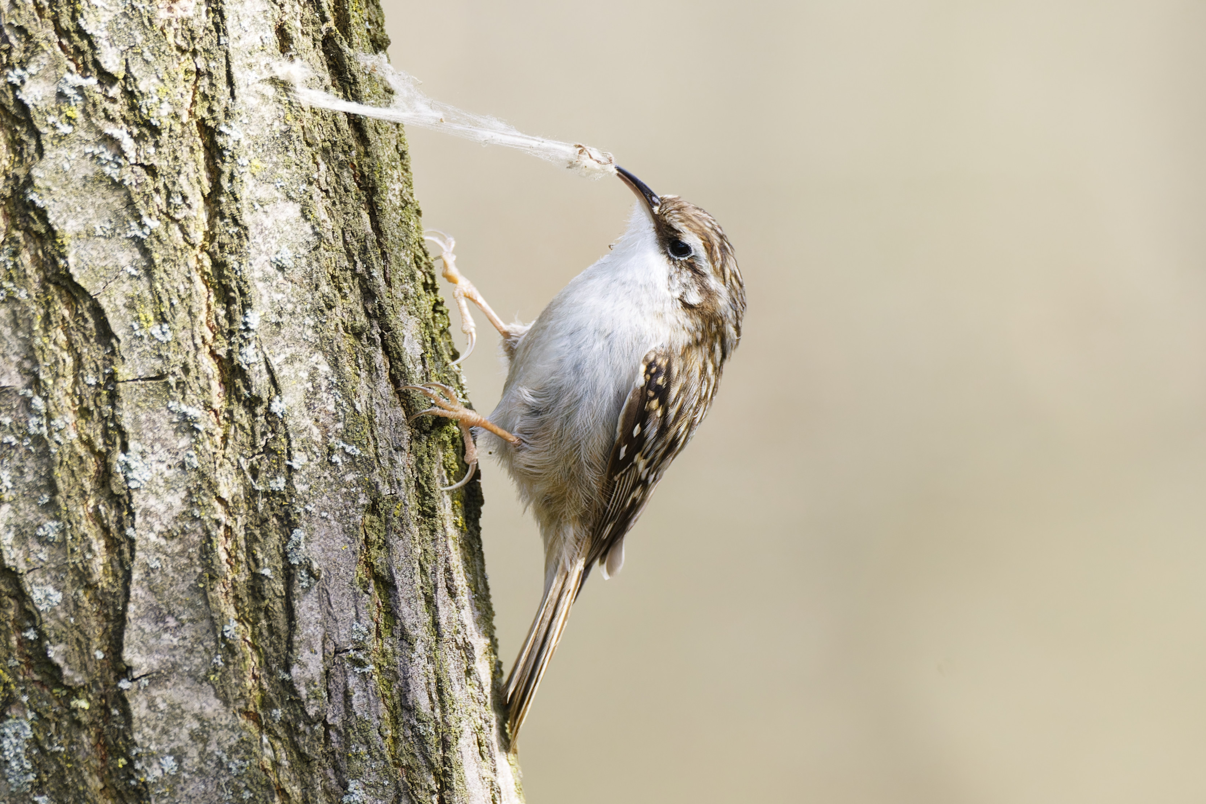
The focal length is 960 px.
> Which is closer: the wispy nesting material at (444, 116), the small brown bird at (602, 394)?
the wispy nesting material
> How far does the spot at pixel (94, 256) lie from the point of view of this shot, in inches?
5.1 in
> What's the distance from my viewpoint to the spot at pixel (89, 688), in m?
0.127 m
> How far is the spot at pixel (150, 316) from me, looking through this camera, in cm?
13.2 cm
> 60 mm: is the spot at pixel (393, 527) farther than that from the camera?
yes
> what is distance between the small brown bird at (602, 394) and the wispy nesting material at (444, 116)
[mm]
62 mm
